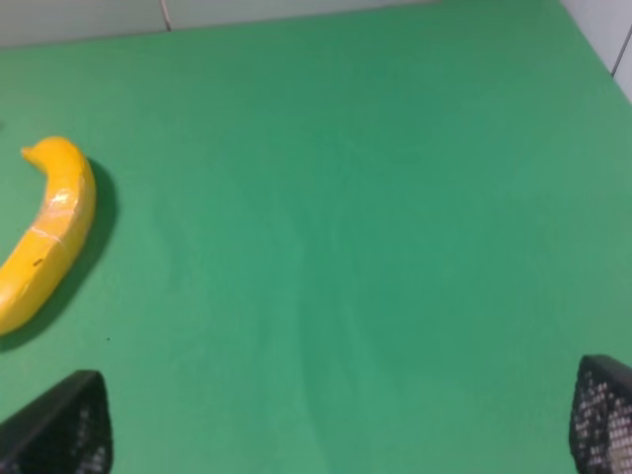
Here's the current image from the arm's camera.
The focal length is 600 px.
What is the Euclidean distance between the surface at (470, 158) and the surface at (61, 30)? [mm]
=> 457 mm
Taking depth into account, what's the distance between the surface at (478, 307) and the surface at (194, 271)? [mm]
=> 212 mm
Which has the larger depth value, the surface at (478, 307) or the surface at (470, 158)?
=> the surface at (470, 158)
